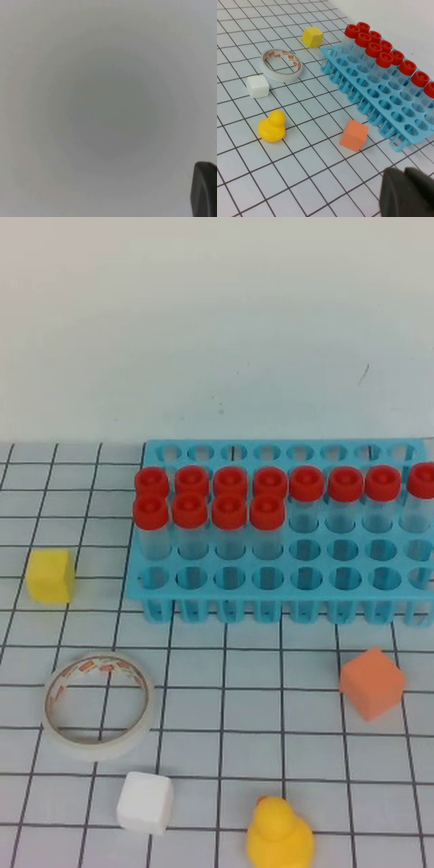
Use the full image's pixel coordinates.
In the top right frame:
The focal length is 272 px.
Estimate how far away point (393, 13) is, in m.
0.741
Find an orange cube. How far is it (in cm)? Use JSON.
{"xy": [353, 135], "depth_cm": 46.2}
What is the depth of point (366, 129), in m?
0.476
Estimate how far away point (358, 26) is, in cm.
57.9
